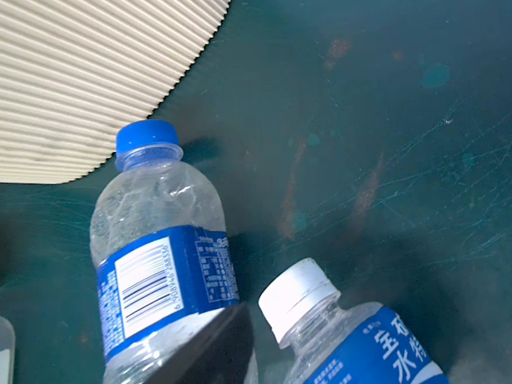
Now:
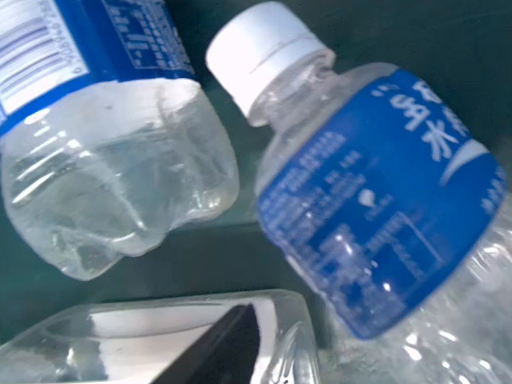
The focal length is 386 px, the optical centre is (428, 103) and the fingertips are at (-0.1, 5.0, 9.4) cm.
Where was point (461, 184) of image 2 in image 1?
out of view
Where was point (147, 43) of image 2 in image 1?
[217, 281]
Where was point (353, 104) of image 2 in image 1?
[350, 338]
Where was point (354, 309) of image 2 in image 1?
out of view
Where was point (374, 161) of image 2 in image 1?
[360, 382]
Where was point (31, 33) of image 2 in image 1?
[156, 281]
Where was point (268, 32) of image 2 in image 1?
[301, 283]
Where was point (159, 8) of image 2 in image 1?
[225, 250]
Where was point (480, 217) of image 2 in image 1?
out of view
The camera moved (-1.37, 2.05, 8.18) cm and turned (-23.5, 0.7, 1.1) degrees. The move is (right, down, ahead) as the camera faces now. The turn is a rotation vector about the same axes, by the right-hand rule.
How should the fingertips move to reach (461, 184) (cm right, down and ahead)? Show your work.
Same point in image 1: out of view, so can't triangulate
Depth ≈ 9.6 cm
Right of the camera = (x - centre x) × depth / focal length = (461 - 428) × 9.6 / 386 = 0.8 cm
Down from the camera = (y - centre y) × depth / focal length = (184 - 103) × 9.6 / 386 = 2.0 cm
From the fingertips = (right, down, depth) - fingertips = (0.8, 2.0, 9.6) - (-0.1, 5.0, 9.4) = (0.9, -3.0, 0.2) cm
Between the fingers? no
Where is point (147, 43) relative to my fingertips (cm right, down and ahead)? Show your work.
Same point in image 1: (217, 281)
Lens distortion: small
With the camera's turn undone = (217, 281) rotated by (23.5, -0.7, -1.1) degrees = (233, 116)
Disparity in x = 233 - 147 = 86 px
Pixels from centre = 233 - 428 = -195 px
Depth = (focal length × move right - pixels from centre × move ahead) / disparity = (386 × (-1.37) - (-195) × 8.18) / 86 = (-528.82 - (-1595.1)) / 86 = 1066.28 / 86 = 12.4 cm
Right of the camera = (x - centre x) × depth / focal length = (147 - 428) × 12.4 / 386 = -9.0 cm
Down from the camera = (y - centre y) × depth / focal length = (43 - 103) × 12.4 / 386 = -1.9 cm
From the fingertips = (right, down, depth) - fingertips = (-9.0, -1.9, 12.4) - (-0.1, 5.0, 9.4) = (-8.9, -6.9, 3.0) cm
Between the fingers? no
